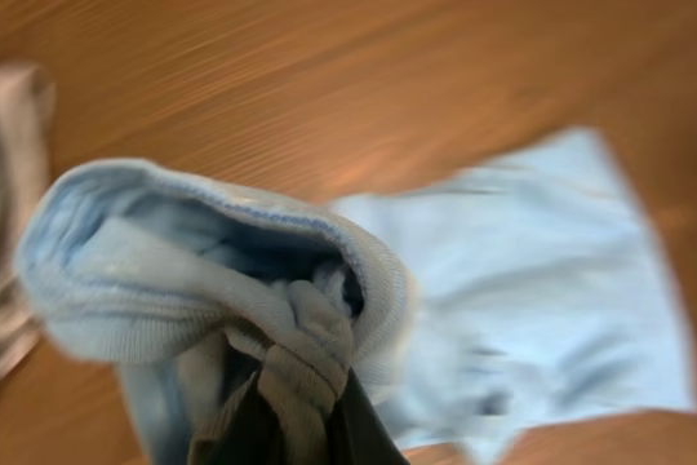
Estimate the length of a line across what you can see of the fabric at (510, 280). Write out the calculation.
Real size ≈ 17.5 cm
Edge pixels: (482, 166), (546, 424)
Size in the image = √((546 − 482)² + (424 − 166)²) = 266 px
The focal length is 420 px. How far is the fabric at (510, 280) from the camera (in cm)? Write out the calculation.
Distance = focal length × real size / size in the image = 420 × 17.5 / 266 = 27.6 cm
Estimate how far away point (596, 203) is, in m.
0.293
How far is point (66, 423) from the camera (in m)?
0.270
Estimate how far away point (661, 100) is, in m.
0.307
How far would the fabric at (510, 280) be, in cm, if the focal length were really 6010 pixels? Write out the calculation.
Distance = focal length × real size / size in the image = 6010 × 17.5 / 266 = 395.4 cm
